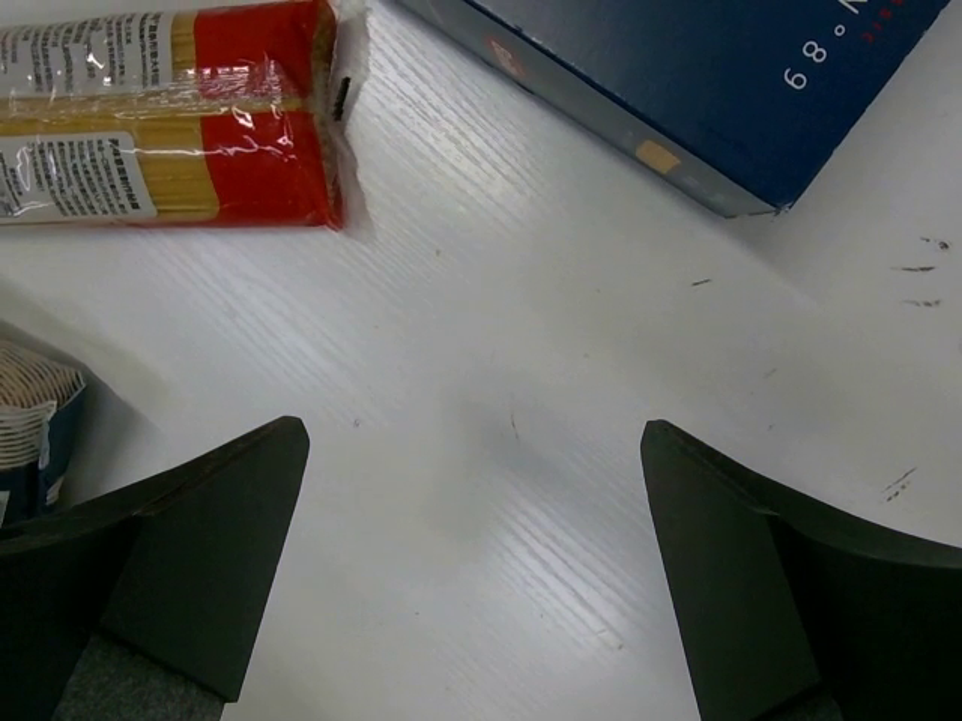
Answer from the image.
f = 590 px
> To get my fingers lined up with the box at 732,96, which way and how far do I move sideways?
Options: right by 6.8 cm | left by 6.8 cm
right by 6.8 cm
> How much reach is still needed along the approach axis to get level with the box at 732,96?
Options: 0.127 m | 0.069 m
0.069 m
